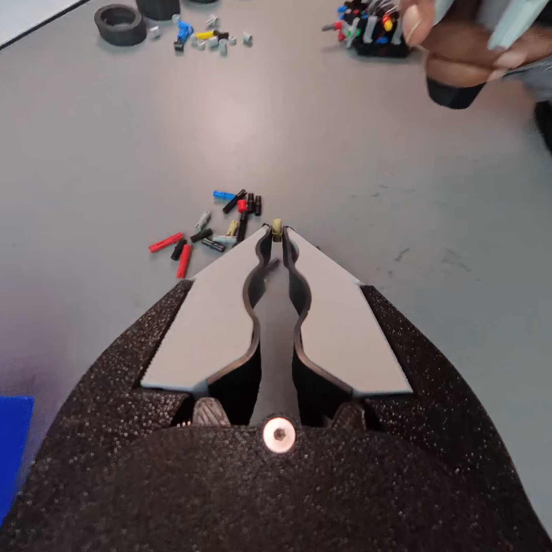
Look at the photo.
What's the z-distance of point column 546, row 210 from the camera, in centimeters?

Roughly 23.0 centimeters

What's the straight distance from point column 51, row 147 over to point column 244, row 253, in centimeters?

Roughly 20.7 centimeters

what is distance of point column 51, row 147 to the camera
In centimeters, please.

Roughly 20.6 centimeters

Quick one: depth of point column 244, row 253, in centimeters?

Roughly 11.1 centimeters

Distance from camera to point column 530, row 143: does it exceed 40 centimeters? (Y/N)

N

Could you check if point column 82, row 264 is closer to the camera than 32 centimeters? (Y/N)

Y

